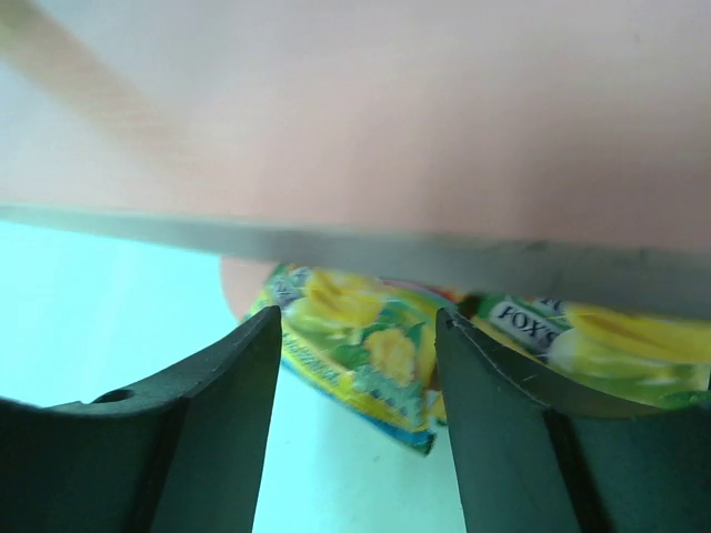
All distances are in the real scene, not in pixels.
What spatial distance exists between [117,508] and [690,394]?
152 mm

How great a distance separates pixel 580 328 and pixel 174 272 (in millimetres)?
339

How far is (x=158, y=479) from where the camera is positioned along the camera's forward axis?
0.061 metres

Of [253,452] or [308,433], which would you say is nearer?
[253,452]

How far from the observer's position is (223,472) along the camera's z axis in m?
0.089

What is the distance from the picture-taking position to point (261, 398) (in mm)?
120

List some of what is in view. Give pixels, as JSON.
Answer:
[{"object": "shelf", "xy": [388, 111]}]

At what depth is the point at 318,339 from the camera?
222 mm

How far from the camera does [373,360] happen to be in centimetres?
20.3

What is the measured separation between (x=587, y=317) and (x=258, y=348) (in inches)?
4.67

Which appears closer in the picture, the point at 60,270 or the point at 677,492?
the point at 677,492

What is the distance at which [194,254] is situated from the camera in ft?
1.269

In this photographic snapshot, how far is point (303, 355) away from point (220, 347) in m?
0.120

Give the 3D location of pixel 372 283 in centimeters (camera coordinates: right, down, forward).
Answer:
(0.6, 0.7, 21.5)

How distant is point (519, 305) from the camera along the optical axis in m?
0.174

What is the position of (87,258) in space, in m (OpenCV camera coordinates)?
(-0.300, -0.012, 0.473)

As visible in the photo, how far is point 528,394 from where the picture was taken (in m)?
0.076

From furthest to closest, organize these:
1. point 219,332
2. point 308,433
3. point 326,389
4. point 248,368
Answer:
point 219,332, point 308,433, point 326,389, point 248,368
